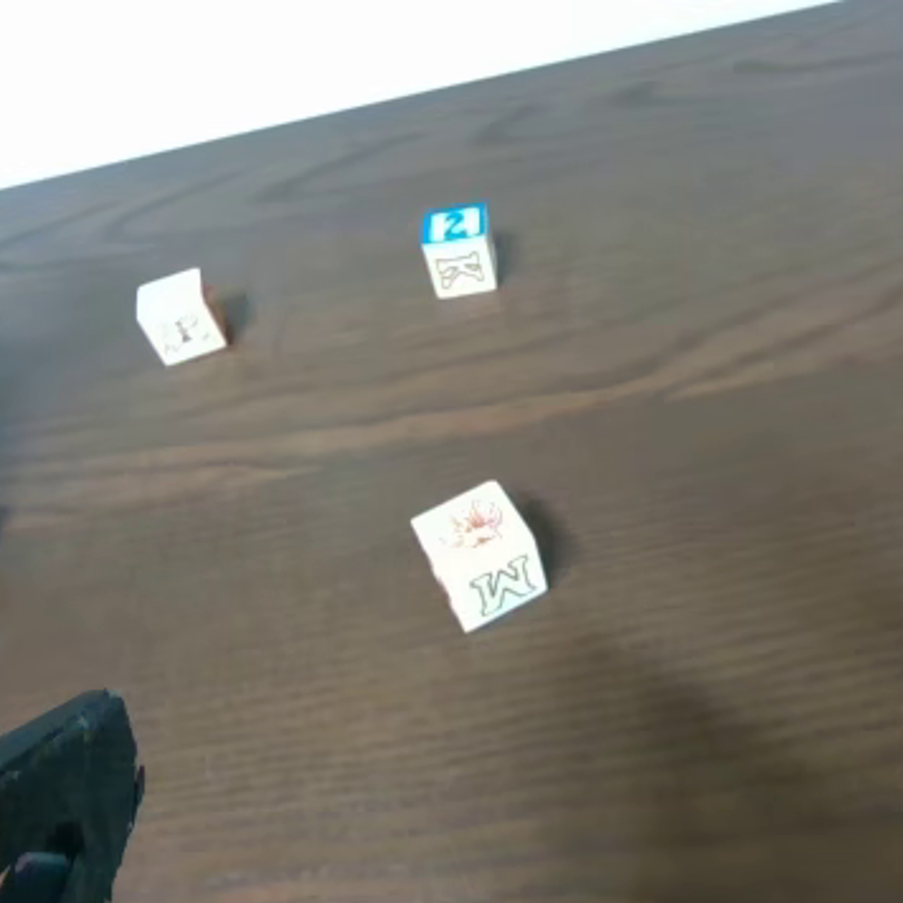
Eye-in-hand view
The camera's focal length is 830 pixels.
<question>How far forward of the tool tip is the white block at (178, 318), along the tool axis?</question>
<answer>Something like 11.6 in.</answer>
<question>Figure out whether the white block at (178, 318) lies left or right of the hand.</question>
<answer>Looks like left.</answer>
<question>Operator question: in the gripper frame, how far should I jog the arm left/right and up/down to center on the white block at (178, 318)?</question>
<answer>You'd move 6.3 in left and 1.1 in down.</answer>
